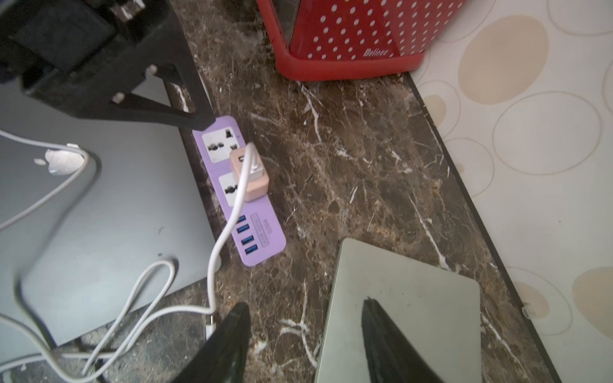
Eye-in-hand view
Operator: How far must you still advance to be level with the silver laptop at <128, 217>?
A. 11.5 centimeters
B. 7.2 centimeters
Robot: A
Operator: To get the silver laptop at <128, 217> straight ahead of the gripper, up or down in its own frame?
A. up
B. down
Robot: B
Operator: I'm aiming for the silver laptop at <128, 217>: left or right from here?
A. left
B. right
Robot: A
